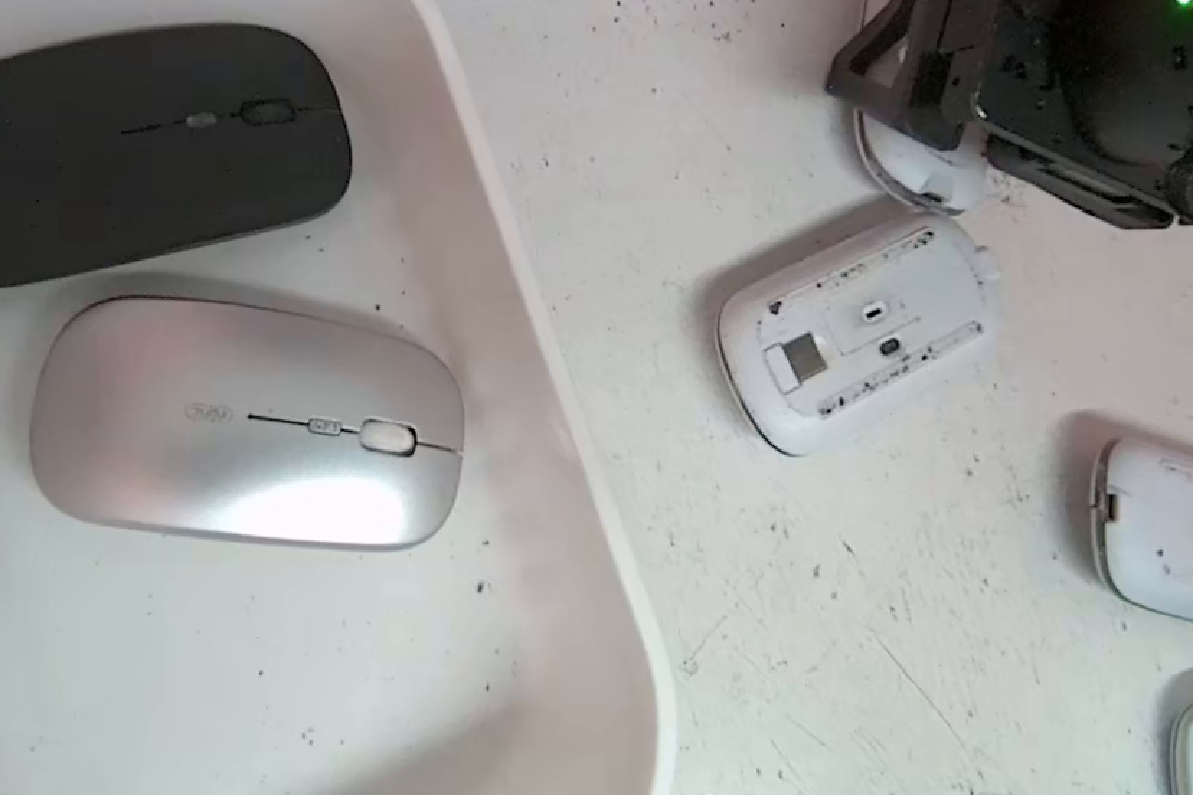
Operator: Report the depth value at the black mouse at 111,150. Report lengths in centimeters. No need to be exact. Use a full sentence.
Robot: The estimated depth of the black mouse at 111,150 from the camera is 26 cm.
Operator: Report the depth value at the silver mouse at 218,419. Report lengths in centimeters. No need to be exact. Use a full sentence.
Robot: The estimated depth of the silver mouse at 218,419 from the camera is 25 cm.
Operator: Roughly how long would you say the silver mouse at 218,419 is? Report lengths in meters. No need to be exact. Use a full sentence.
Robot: The longest measurement of the silver mouse at 218,419 is around 0.11 m.
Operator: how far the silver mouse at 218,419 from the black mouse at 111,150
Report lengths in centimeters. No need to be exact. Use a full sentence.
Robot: The vector from the silver mouse at 218,419 to the black mouse at 111,150 has a length of 7 cm.
